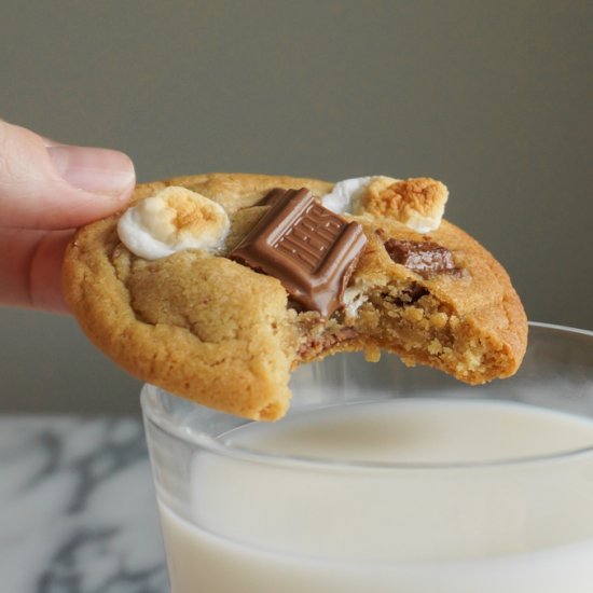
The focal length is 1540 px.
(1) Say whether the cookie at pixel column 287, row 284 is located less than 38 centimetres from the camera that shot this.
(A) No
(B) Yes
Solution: B
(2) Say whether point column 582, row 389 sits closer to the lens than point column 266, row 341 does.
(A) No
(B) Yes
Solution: A
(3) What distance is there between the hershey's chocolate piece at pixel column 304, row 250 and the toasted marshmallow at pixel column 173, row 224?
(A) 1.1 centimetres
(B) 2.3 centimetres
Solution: B
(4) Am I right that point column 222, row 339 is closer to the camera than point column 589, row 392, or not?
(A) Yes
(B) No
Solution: A
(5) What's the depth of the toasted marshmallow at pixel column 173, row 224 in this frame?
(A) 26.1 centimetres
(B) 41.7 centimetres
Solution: A
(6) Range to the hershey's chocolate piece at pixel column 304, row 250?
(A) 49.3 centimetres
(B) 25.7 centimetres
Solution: B
